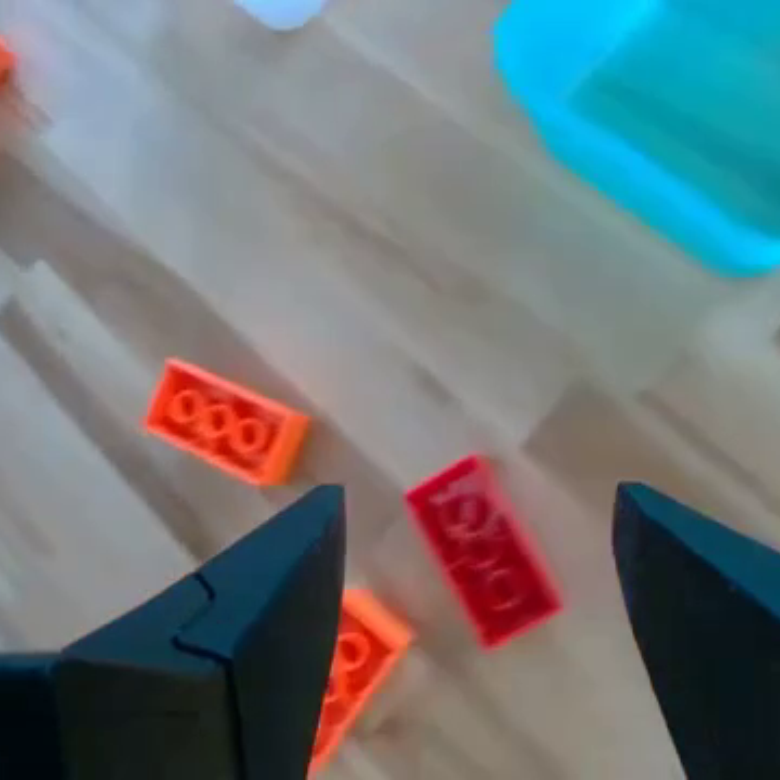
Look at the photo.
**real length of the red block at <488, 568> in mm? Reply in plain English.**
The longest side of the red block at <488, 568> is approximately 64 mm.

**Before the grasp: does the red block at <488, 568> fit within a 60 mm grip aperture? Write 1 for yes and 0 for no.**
1

